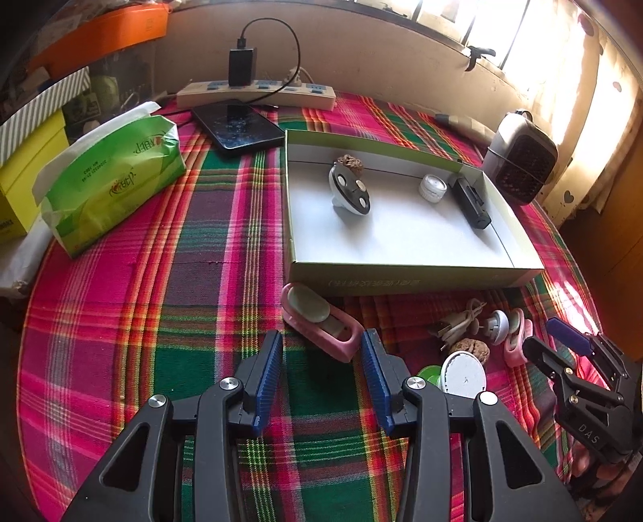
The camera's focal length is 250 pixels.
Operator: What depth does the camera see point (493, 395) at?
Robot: 2.5 inches
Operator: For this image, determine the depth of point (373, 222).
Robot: 7.6 inches
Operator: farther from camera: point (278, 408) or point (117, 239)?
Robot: point (117, 239)
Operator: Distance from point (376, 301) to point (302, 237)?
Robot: 2.6 inches
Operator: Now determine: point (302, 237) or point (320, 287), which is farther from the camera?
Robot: point (302, 237)
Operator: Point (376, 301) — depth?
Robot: 6.1 inches
